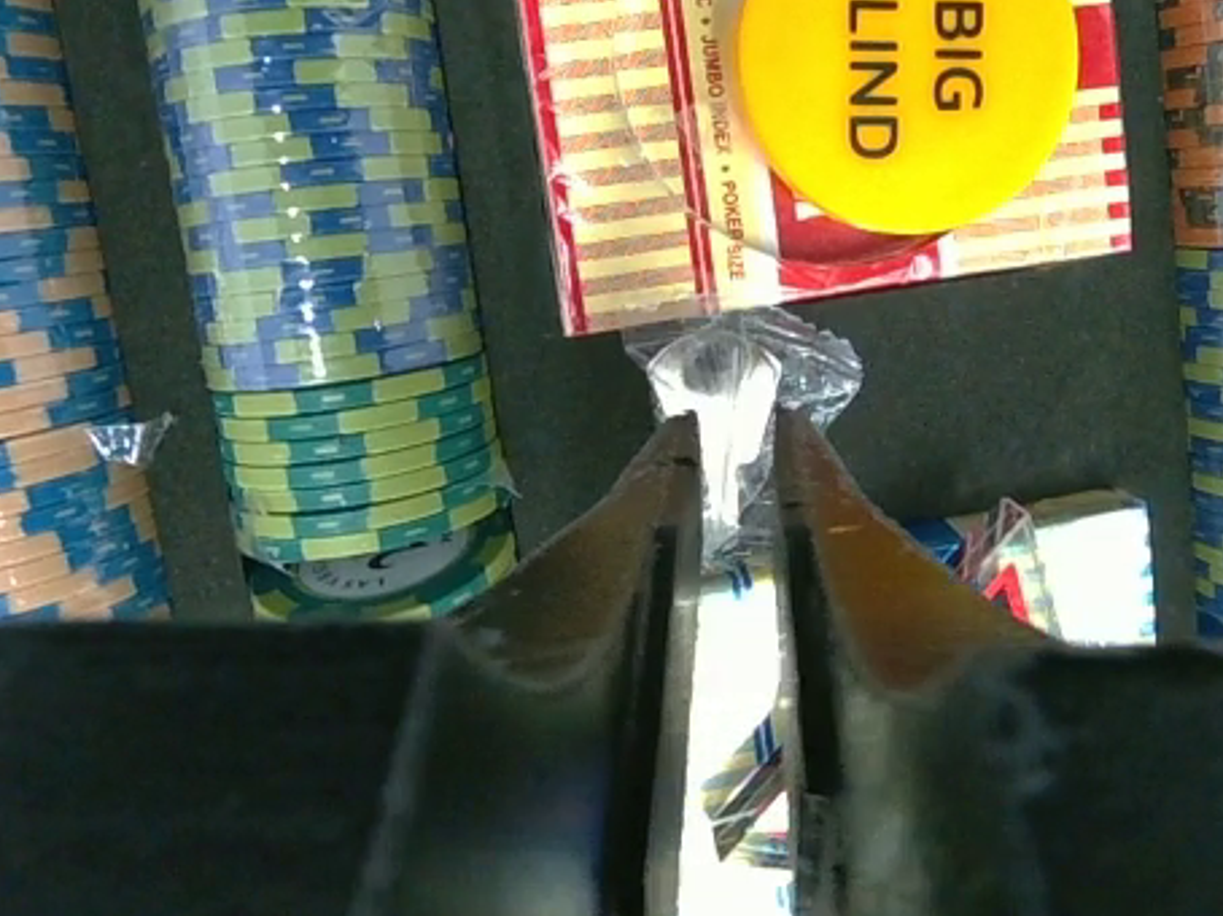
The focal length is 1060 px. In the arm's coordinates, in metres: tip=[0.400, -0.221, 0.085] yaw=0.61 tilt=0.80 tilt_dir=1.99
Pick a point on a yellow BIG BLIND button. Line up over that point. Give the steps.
Yellow BIG BLIND button: pixel (909, 41)
Going straight down, the gripper lands at: (729, 440)
Gap right in the image ≈ 0.024 m
Gap up in the image ≈ 0.057 m
Image right, in the arm's axes = (cos(yaw), sin(yaw)) = (cos(0.61), sin(0.61)) = (0.820, 0.573)
Image up, in the arm's axes = (-sin(yaw), cos(yaw)) = (-0.573, 0.820)
Move = gap right · image right + gap up · image up = 0.024 · (0.820, 0.573) + 0.057 · (-0.573, 0.820) = (-0.013, 0.060) m
Target = tip + move = (0.400, -0.221) + (-0.013, 0.060) = (0.387, -0.161) m
Distance to move = √((-0.013)² + 0.060²) = 0.061 m
Lined up to begin with (within 0.02 m)? 0.061 ≥ 0.02, so no
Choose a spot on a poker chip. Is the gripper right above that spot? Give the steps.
Poker chip: pixel (286, 14)
Going straight down, the gripper lands at: (729, 440)
Gap right in the image ≈ -0.058 m
Gap up in the image ≈ 0.059 m
Image right, in the arm's axes = (cos(yaw), sin(yaw)) = (cos(0.61), sin(0.61)) = (0.820, 0.573)
Image up, in the arm's axes = (-sin(yaw), cos(yaw)) = (-0.573, 0.820)
Move = gap right · image right + gap up · image up = -0.058 · (0.820, 0.573) + 0.059 · (-0.573, 0.820) = (-0.081, 0.015) m
Target = tip + move = (0.400, -0.221) + (-0.081, 0.015) = (0.319, -0.206) m
Distance to move = √((-0.081)² + 0.015²) = 0.082 m
Lined up (within 0.02 m)? 0.082 ≥ 0.02, so no
